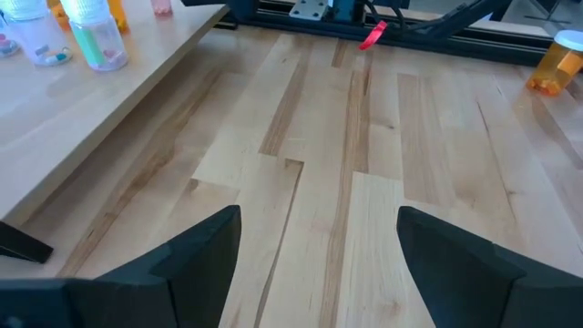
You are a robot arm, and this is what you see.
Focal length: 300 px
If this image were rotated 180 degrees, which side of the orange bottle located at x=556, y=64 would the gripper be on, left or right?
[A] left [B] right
[B] right
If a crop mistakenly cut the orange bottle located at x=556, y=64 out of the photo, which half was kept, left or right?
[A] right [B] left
[B] left
